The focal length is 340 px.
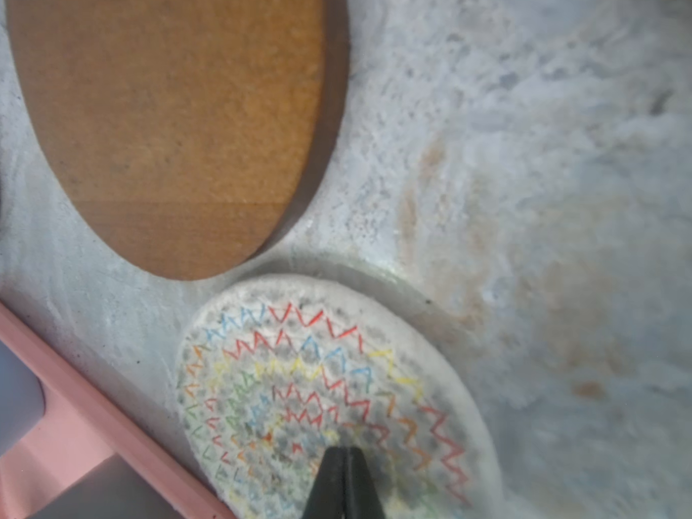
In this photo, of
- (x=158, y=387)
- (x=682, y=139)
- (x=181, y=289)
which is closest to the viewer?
(x=682, y=139)

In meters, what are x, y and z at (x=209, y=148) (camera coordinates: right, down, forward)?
(-0.033, -0.025, 0.083)

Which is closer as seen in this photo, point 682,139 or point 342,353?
point 682,139

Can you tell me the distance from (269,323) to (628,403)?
0.081m

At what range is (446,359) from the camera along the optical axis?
0.080 meters

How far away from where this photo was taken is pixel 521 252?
68 millimetres

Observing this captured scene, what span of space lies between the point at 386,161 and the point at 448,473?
69 mm

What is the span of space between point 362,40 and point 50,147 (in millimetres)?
106

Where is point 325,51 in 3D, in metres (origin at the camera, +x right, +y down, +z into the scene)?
(-0.004, -0.037, 0.066)

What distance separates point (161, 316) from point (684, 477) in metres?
0.148

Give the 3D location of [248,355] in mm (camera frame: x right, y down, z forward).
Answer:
(-29, 27, 99)

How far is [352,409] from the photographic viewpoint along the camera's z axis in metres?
0.087

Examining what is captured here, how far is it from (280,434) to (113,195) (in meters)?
0.085

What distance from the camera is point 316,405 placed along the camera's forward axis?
92 millimetres

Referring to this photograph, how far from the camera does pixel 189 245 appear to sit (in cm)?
9.4

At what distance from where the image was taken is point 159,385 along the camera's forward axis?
0.450ft

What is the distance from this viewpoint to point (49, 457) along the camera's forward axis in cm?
20.8

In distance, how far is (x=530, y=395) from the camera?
7.2cm

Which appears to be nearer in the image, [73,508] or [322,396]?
[322,396]

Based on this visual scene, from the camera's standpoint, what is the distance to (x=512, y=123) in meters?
0.064

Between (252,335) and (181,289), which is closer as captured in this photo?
(252,335)

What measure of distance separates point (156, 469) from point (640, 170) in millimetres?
173

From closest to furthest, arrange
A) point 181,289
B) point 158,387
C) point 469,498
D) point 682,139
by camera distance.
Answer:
point 682,139, point 469,498, point 181,289, point 158,387
